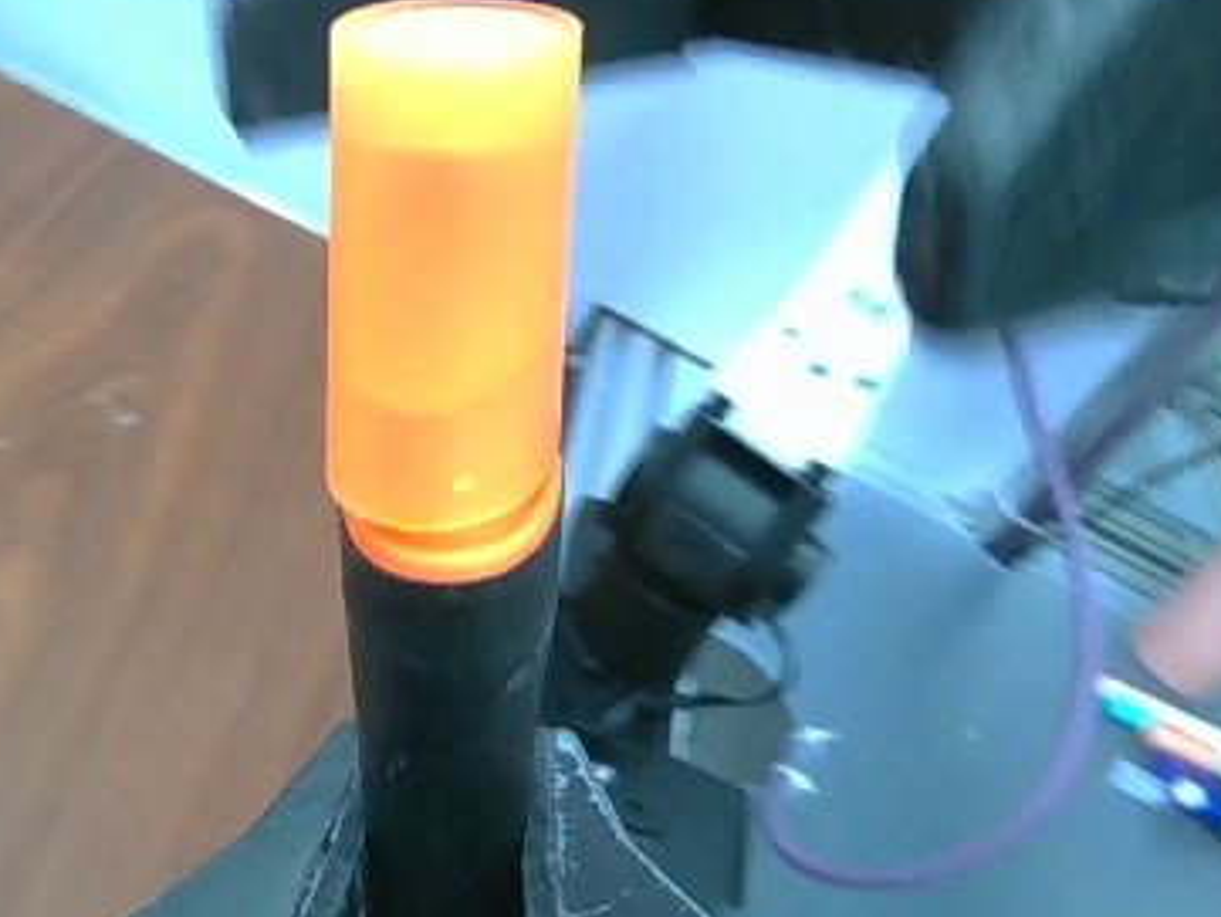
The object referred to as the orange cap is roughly 0.037 meters long.
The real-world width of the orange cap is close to 0.015 meters.
